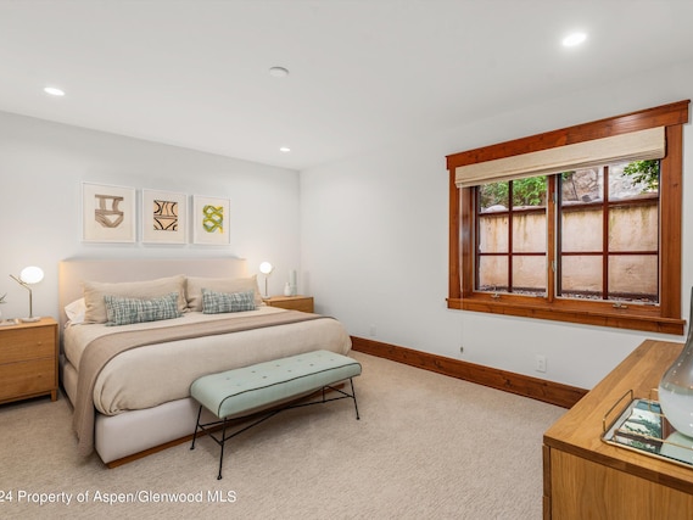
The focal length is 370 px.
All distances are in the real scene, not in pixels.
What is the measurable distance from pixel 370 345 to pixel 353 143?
2.36m

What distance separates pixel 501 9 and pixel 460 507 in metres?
2.47

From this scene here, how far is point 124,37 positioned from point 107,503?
8.19 ft

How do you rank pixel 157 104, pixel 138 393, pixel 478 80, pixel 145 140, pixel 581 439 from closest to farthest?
pixel 581 439 < pixel 138 393 < pixel 478 80 < pixel 157 104 < pixel 145 140

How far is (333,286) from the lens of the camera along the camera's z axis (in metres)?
4.93

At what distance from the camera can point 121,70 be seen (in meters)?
2.53

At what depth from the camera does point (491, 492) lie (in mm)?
1843

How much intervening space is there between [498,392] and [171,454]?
8.38 ft

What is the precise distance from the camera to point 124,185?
12.9ft

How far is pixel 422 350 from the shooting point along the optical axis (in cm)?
386

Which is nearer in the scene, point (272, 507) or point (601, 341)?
point (272, 507)

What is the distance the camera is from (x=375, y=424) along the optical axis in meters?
2.59

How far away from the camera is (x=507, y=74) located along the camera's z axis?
2.51 m

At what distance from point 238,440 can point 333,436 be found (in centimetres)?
62

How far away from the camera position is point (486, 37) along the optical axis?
6.81 ft

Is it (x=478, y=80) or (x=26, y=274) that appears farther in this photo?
(x=26, y=274)

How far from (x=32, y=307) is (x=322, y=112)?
10.4 ft

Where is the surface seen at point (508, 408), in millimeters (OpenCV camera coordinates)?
(1269, 1161, 2823)

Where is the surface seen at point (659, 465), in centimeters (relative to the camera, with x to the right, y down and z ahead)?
(69, 45, 78)

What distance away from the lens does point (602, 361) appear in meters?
2.67

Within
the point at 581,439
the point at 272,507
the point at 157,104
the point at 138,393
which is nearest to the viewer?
the point at 581,439

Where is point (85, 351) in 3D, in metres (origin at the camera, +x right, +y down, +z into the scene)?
(-1.71, 0.60, 2.48)

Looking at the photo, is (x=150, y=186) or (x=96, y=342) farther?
(x=150, y=186)
